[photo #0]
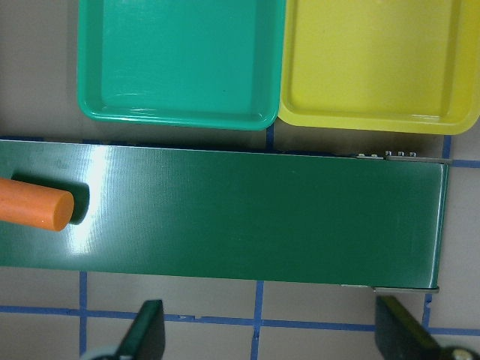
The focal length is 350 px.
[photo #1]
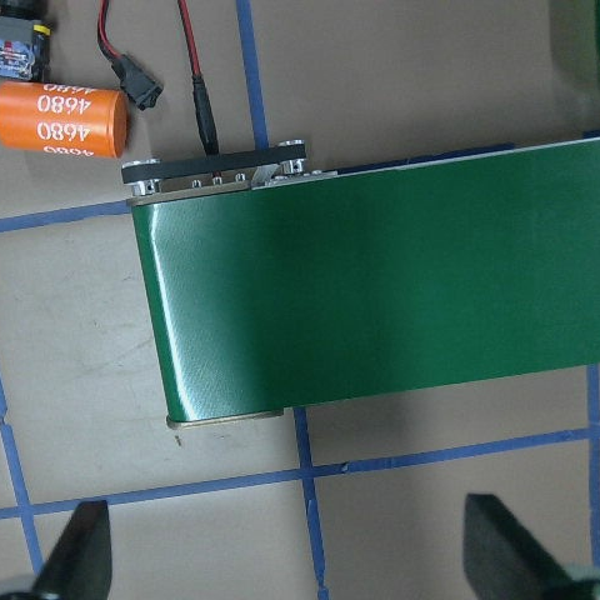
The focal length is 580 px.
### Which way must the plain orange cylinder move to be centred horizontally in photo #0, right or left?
Right

